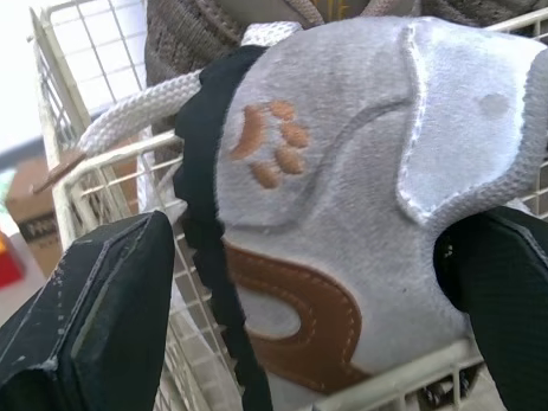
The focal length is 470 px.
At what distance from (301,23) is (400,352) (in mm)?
91

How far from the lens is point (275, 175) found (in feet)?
0.30

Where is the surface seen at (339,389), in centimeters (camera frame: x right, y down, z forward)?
(1.4, 3.9, 10.2)

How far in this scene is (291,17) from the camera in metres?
0.13

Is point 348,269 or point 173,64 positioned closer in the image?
point 348,269

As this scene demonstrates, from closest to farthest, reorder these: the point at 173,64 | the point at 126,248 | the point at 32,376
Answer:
the point at 32,376, the point at 126,248, the point at 173,64

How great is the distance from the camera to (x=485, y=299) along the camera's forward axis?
87mm

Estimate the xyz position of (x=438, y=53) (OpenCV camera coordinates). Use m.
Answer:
(0.030, -0.027, 0.084)

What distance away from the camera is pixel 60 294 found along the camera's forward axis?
6.5 centimetres

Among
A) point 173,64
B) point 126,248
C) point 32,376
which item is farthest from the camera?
point 173,64

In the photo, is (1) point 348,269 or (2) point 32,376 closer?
(2) point 32,376

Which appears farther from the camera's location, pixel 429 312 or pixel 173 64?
pixel 173 64

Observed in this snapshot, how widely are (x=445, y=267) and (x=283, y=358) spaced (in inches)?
1.59

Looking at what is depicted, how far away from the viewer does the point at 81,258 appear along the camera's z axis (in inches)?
2.83

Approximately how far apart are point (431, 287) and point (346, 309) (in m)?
0.02

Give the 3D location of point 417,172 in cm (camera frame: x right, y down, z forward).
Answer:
(2.5, -0.6, 8.1)

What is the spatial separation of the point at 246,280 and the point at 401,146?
4.2cm

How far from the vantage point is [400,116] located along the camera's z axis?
8.3 cm

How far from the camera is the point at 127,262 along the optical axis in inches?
2.93

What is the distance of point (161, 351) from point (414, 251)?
51mm

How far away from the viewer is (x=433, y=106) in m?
0.08

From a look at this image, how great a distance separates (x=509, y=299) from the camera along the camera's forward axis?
0.08m

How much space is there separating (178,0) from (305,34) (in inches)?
2.18
